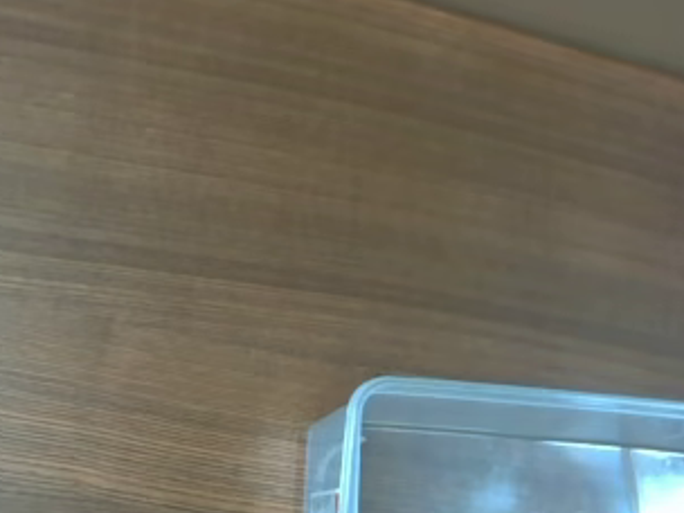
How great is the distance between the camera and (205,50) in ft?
1.610

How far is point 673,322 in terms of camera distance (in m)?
0.549

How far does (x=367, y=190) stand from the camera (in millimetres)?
499

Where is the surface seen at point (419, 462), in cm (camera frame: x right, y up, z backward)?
(4.6, -12.5, -44.9)

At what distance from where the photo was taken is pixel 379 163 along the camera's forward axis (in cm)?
50.8

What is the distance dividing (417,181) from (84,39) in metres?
0.239

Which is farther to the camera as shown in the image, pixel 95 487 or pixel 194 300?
pixel 194 300

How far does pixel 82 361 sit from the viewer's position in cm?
39.6

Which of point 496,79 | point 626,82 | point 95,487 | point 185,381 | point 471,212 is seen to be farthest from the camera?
point 626,82

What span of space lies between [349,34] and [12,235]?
0.901ft

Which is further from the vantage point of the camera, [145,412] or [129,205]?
[129,205]

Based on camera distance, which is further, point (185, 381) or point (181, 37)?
point (181, 37)

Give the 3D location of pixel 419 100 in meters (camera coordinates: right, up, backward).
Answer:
(0.052, 0.109, -0.536)

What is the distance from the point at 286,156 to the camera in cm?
48.6

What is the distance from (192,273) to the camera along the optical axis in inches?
17.20

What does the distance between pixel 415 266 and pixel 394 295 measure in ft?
0.085

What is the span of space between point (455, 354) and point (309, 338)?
0.098m

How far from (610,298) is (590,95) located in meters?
0.158

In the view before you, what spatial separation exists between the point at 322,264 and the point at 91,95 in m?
0.182

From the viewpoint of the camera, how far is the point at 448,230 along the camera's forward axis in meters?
0.510

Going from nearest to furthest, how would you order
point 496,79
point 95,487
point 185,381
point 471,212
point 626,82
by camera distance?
point 95,487, point 185,381, point 471,212, point 496,79, point 626,82

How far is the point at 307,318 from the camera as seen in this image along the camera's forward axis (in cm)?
45.4

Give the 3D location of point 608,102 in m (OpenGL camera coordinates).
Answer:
(0.196, 0.114, -0.594)
